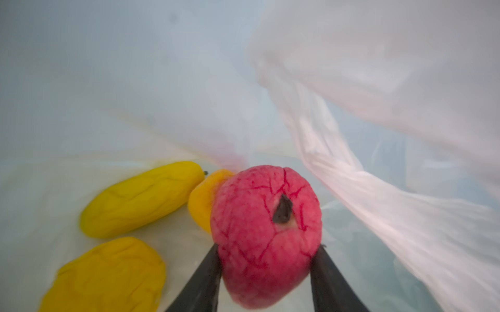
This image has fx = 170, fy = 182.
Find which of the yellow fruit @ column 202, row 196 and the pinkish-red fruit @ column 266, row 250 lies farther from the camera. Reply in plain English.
Of the yellow fruit @ column 202, row 196 and the pinkish-red fruit @ column 266, row 250, the one farther from the camera is the yellow fruit.

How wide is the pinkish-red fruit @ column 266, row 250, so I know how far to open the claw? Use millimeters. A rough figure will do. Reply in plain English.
Edge to edge, the pinkish-red fruit @ column 266, row 250 spans 50 mm.

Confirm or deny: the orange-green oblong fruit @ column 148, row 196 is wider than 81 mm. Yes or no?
no

